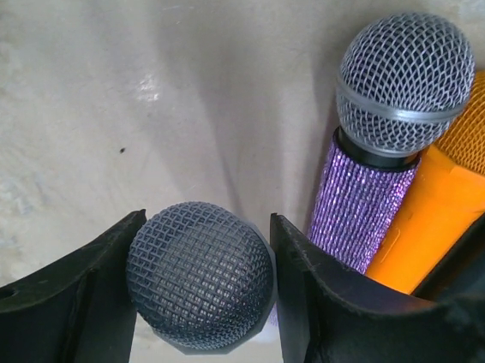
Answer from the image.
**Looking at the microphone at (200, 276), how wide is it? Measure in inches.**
About 1.7 in across.

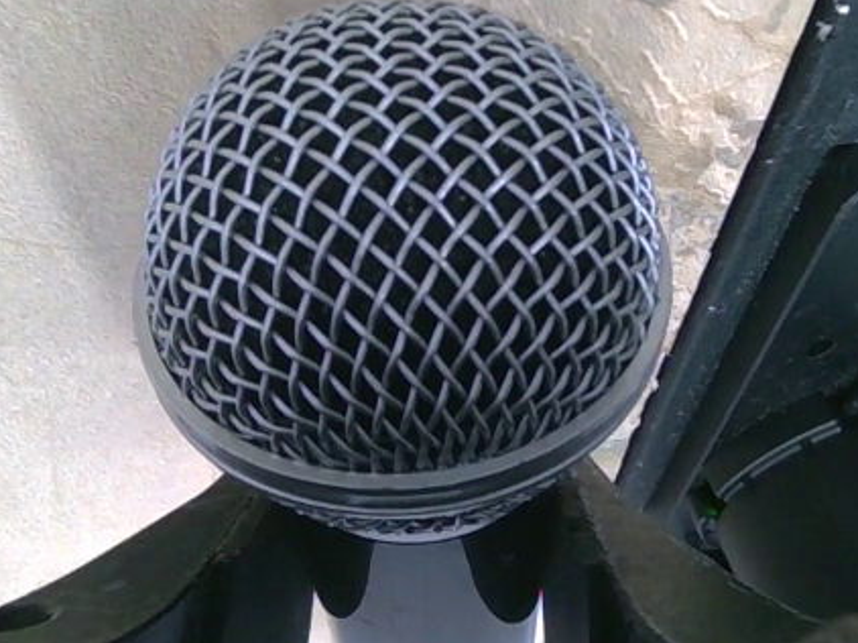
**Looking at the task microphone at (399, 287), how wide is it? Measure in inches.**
About 2.3 in across.

